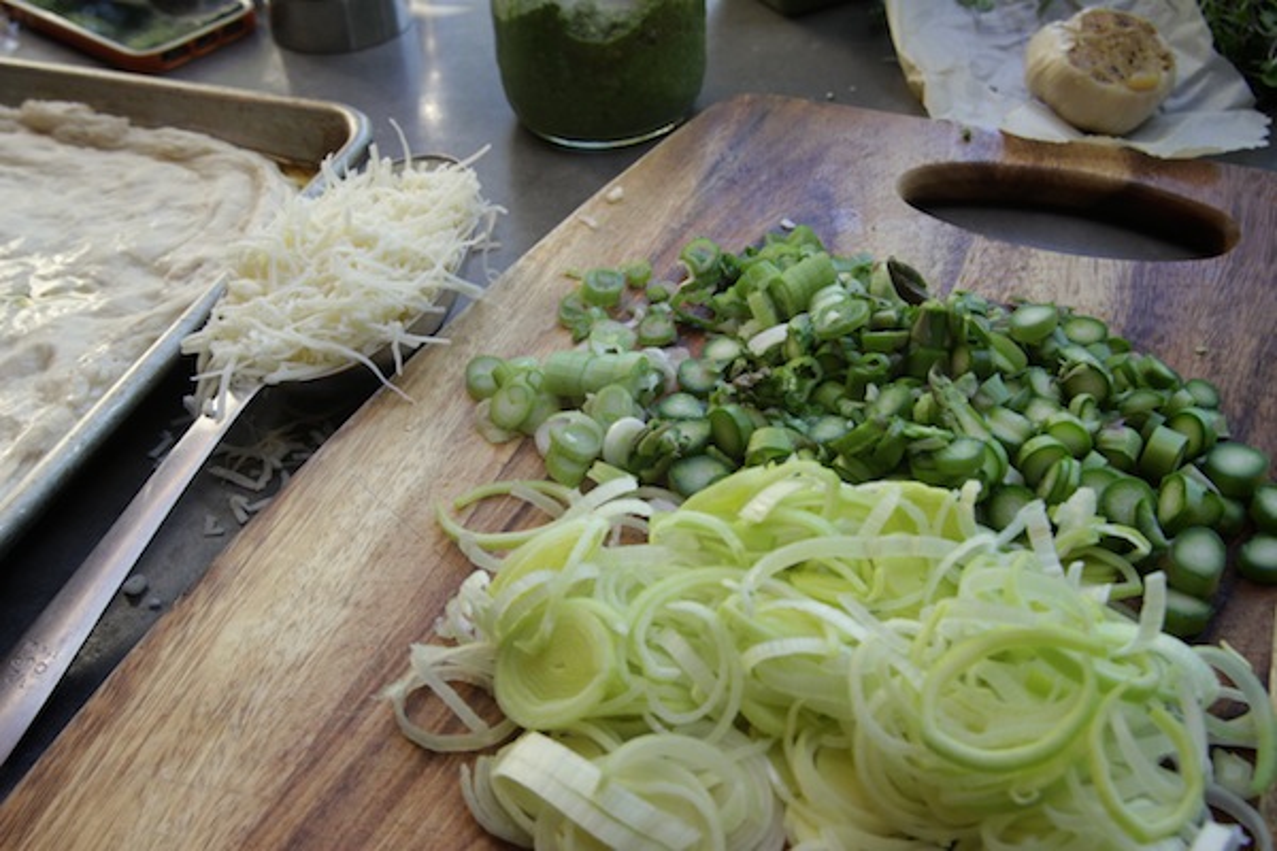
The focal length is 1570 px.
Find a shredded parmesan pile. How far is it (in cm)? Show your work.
Position in the image: (343, 277)
Edges: (196, 375), (479, 190)
Span in the image = sqrt((479 - 196)^2 + (375 - 190)^2) = 338 px
Real span ≈ 10.0 cm
Depth = focal length * real span / span in the image = 1570 * 10.0 / 338 = 46.4 cm
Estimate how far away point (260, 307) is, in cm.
45.2
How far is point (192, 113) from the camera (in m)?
0.588
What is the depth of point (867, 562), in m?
0.381
